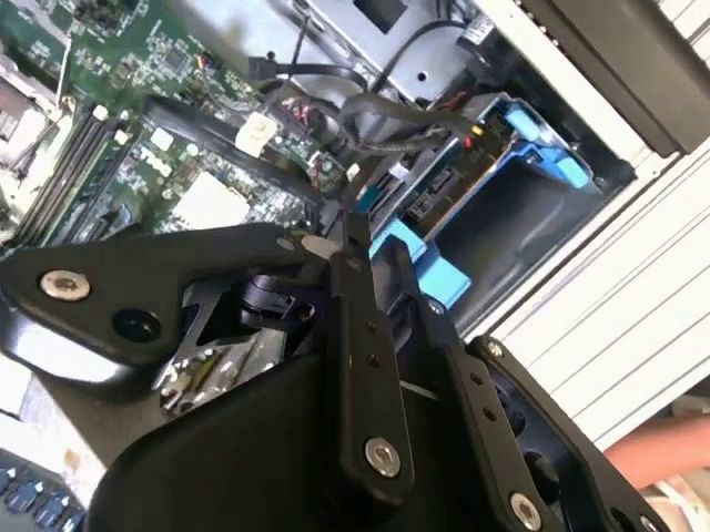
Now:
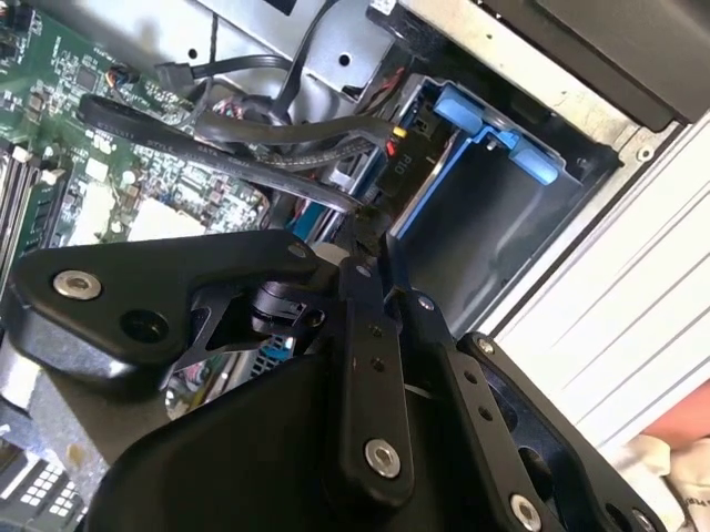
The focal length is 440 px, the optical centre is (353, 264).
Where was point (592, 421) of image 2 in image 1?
hidden
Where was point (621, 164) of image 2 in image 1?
[635, 178]
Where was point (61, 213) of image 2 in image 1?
[117, 173]
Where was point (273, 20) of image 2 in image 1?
[370, 36]
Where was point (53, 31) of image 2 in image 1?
[156, 15]
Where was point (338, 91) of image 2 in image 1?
[412, 101]
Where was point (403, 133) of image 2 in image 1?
[480, 131]
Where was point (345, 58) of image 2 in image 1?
[423, 75]
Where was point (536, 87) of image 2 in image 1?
[586, 110]
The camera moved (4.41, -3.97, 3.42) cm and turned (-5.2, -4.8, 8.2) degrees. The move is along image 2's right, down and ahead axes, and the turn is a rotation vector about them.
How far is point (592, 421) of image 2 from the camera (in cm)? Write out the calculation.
In image 1: hidden, so can't triangulate
Depth ≈ 40.1 cm
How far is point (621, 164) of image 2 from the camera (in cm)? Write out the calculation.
In image 1: (635, 178)
Lens distortion: small
With the camera's turn undone = (635, 178) rotated by (5.2, 4.8, -8.2) degrees = (679, 83)
Disparity in y = 83 - 164 = -81 px
Pixels from centre = 83 - 264 = -181 px
Depth = (focal length * move down - pixels from centre * move ahead) / disparity = (440 * (-3.97) - (-181) * 3.42) / (-81) = (-1746.8 - (-619.02)) / (-81) = -1127.78 / (-81) = 13.9 cm
